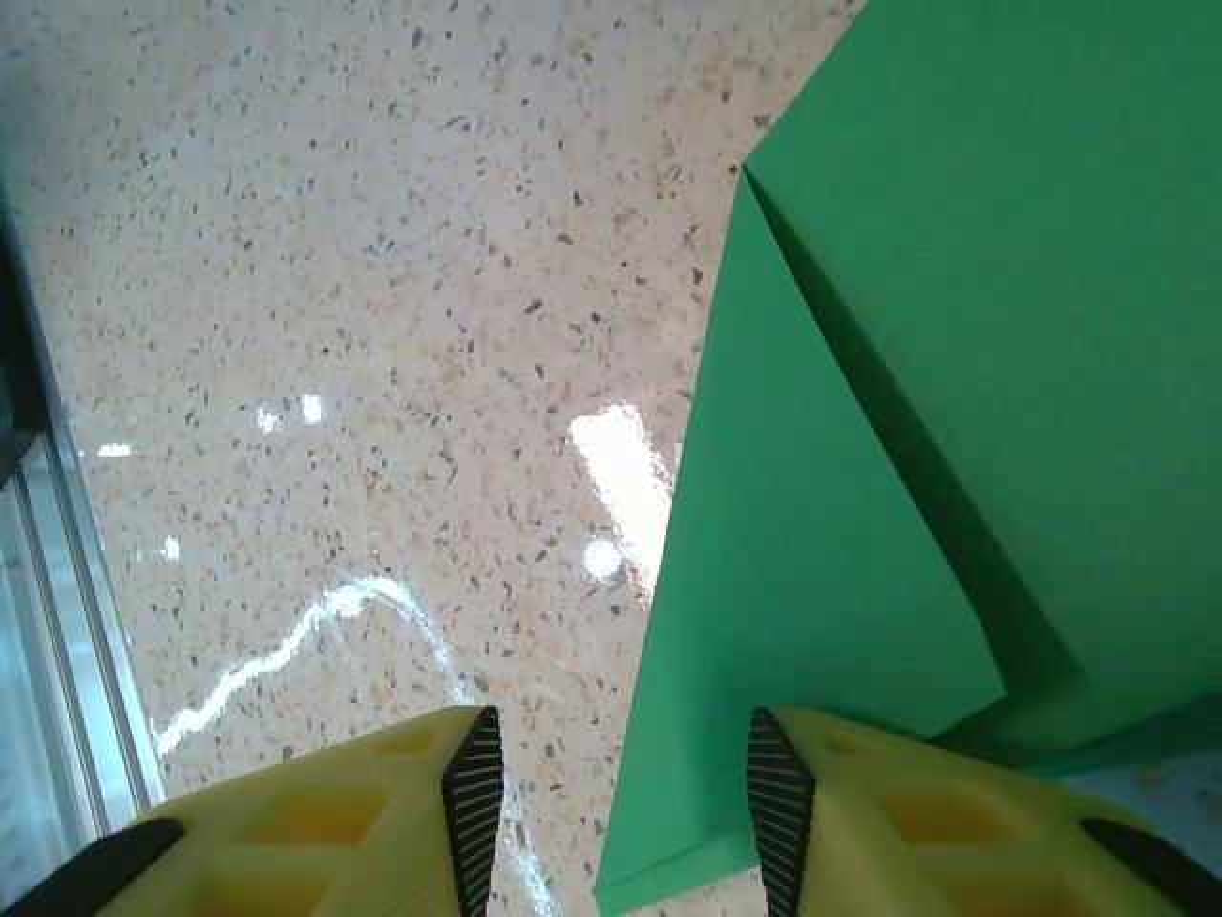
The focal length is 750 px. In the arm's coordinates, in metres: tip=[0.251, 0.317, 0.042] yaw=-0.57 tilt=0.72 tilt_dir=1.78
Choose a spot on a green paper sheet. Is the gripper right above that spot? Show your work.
Green paper sheet: pixel (808, 591)
Spot straight below the gripper: (691, 706)
Gap right in the picture ~ 0.019 m
Gap up in the picture ~ 0.019 m
Picture right, in the arm's axes = (cos(yaw), sin(yaw)) = (cos(-0.57), sin(-0.57)) = (0.842, -0.540)
Picture up, in the arm's axes = (-sin(yaw), cos(yaw)) = (0.540, 0.842)
Move = gap right * picture right + gap up * picture up = 0.019 * (0.842, -0.540) + 0.019 * (0.540, 0.842) = (0.026, 0.006) m
Target = tip + move = (0.251, 0.317) + (0.026, 0.006) = (0.277, 0.323) m
Length of the move = sqrt(0.026**2 + 0.006**2) = 0.027 m
Lined up (within 0.02 m)? 0.027 >= 0.02, so no
